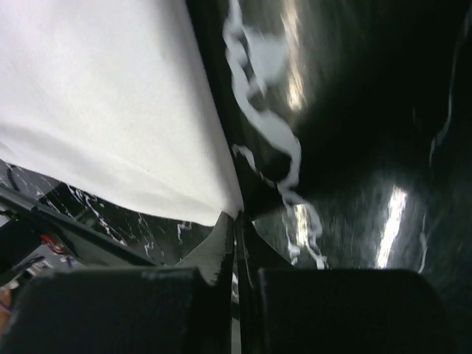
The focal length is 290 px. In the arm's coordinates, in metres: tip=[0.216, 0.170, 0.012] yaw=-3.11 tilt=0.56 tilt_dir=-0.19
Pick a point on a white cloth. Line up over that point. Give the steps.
White cloth: at (108, 112)
Going straight down, the gripper lands at: (241, 210)
Offset right in the picture ≈ -0.069 m
Offset up in the picture ≈ 0.044 m
Picture right, in the arm's axes = (cos(yaw), sin(yaw)) = (cos(-3.11), sin(-3.11)) = (-1.000, -0.032)
Picture up, in the arm's axes = (-sin(yaw), cos(yaw)) = (0.032, -1.000)
Move = offset right * picture right + offset up * picture up = -0.069 * (-1.000, -0.032) + 0.044 * (0.032, -1.000) = (0.070, -0.042) m
Target = tip + move = (0.216, 0.170) + (0.070, -0.042) = (0.286, 0.128) m
Length of the move = sqrt(0.070^2 + (-0.042)^2) = 0.082 m
Lined up to begin with (within 0.02 m)? 0.082 >= 0.02, so no
